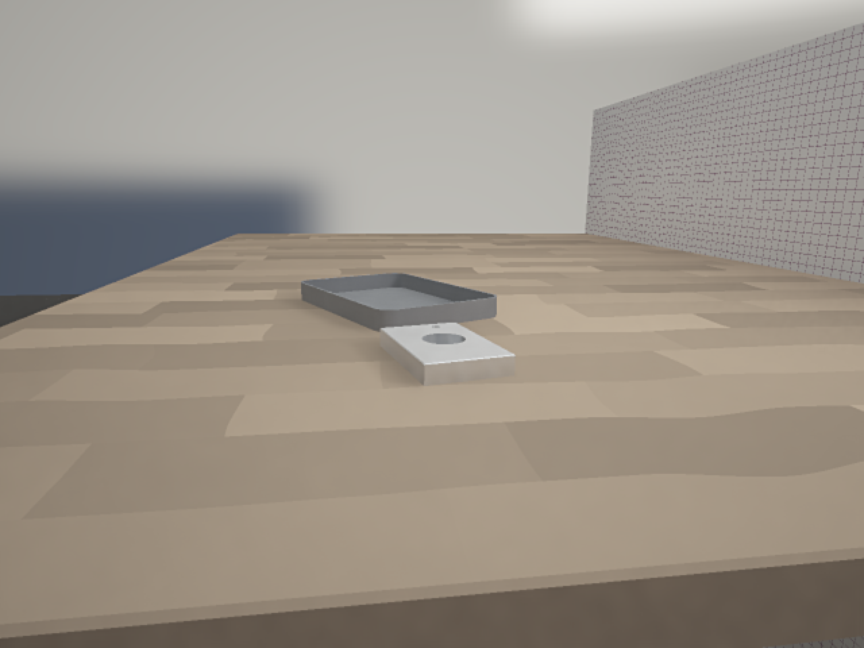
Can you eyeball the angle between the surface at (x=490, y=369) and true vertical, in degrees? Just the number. 0
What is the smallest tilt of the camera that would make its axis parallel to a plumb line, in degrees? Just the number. 77
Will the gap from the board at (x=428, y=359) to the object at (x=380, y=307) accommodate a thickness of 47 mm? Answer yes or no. no
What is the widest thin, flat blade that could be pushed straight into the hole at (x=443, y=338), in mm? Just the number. 26
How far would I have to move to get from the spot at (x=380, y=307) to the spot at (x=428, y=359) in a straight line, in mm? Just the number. 188
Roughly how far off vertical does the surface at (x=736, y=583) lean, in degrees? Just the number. 0
